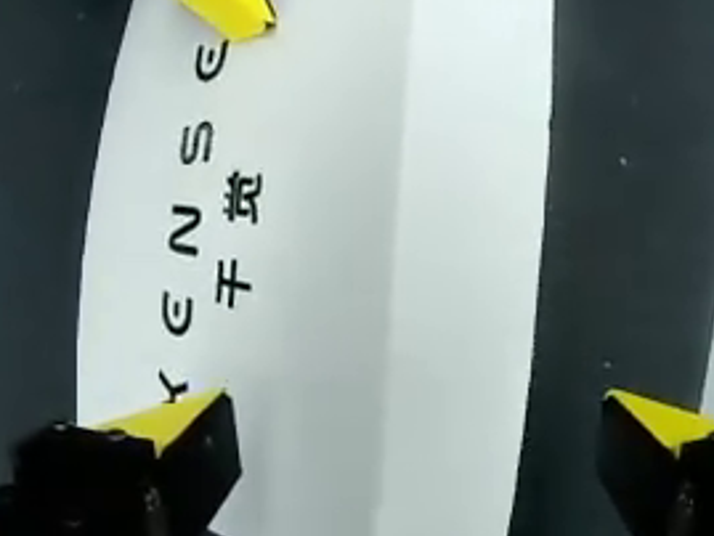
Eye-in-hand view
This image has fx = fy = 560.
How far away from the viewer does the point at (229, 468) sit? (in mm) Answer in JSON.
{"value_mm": 110}

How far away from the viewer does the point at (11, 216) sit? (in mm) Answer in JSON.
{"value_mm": 251}

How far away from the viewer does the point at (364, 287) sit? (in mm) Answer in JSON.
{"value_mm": 128}

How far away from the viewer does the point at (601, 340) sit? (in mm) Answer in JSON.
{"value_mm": 214}

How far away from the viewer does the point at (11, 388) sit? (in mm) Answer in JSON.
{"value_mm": 252}

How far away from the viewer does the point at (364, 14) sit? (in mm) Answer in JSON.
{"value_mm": 130}

